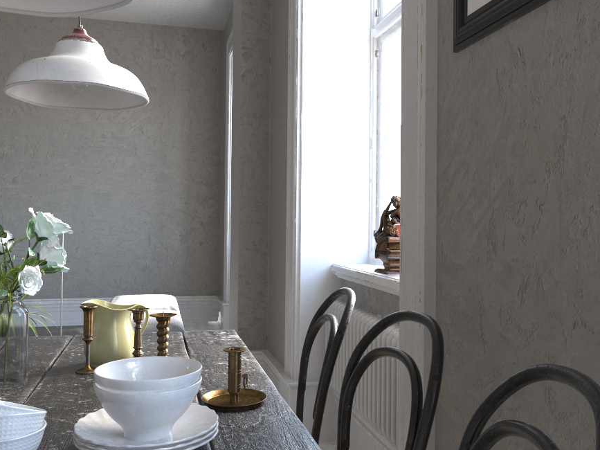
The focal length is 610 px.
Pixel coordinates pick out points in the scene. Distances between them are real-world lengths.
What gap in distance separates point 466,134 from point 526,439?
2.65 ft

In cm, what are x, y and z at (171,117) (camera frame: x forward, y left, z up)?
(684, 143, 120)

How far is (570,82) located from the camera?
1.08 metres

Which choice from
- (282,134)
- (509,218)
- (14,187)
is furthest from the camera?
(14,187)

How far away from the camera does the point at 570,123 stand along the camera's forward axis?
108 centimetres

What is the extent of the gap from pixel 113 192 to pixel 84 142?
61cm

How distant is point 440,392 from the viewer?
158 centimetres

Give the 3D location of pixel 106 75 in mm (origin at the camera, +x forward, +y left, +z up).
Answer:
(1585, 499, 386)

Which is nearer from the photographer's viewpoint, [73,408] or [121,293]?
[73,408]

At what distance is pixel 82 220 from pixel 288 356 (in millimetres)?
4139

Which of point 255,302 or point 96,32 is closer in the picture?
point 255,302

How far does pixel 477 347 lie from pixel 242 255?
8.83 ft

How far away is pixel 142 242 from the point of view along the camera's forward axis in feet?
22.3

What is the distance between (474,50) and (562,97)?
37 cm

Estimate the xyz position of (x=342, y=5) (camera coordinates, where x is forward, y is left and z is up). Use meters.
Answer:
(3.17, -0.22, 1.15)

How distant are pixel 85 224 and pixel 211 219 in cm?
134

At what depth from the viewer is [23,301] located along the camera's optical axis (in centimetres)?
648

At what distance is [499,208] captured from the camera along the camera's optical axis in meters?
1.31

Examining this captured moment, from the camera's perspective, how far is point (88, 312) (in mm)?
1576

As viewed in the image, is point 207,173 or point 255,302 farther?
point 207,173

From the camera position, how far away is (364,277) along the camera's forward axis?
8.72 feet

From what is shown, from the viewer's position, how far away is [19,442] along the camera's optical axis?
3.06 ft

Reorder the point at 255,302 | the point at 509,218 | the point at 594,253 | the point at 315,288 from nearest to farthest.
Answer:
the point at 594,253, the point at 509,218, the point at 315,288, the point at 255,302
